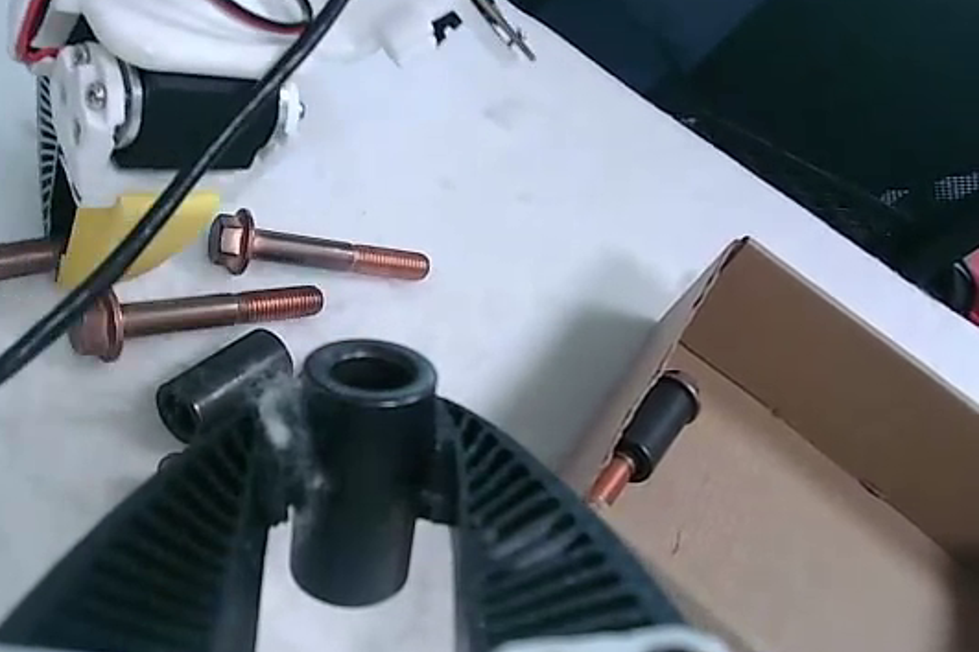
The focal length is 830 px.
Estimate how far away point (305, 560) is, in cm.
12.3
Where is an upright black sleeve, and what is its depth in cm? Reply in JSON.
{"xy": [362, 490], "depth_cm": 11.5}
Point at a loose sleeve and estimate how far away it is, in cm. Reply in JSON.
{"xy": [225, 385], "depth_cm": 20.9}
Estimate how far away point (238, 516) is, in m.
0.101
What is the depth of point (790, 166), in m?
0.600
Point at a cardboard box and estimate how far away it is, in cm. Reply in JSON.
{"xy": [832, 463], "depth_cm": 29.4}
